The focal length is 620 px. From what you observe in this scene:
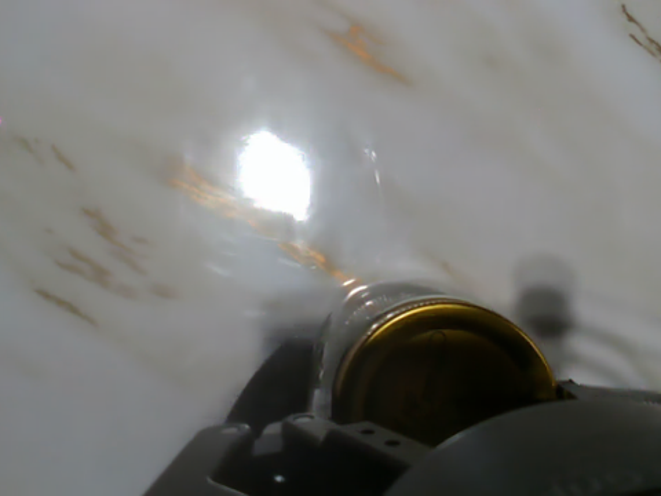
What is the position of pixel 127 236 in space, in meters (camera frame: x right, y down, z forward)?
(-0.090, -0.005, 0.276)

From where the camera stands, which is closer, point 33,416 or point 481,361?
point 481,361

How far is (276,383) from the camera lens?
0.910 ft

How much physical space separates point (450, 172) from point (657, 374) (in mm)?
135

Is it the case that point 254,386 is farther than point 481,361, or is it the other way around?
point 254,386

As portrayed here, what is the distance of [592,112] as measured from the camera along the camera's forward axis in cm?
29.0

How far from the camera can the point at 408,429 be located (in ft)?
0.68

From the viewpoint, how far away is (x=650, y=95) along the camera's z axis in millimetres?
292

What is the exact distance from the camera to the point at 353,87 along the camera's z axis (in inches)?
11.14

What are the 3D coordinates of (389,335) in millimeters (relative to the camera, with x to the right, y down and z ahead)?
(19, 29, 206)

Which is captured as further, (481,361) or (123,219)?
(123,219)

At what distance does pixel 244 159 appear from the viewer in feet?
0.92

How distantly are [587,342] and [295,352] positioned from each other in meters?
0.14

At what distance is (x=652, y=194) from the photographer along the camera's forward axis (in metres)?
0.29

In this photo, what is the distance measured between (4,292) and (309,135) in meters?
0.15

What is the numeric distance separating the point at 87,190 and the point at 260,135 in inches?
3.14

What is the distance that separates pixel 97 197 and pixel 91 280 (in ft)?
0.12

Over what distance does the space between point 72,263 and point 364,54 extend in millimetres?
160

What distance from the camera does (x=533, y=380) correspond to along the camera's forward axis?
210mm

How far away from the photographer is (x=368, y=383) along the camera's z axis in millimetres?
206

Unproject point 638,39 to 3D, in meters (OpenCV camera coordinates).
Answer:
(0.144, -0.097, 0.292)
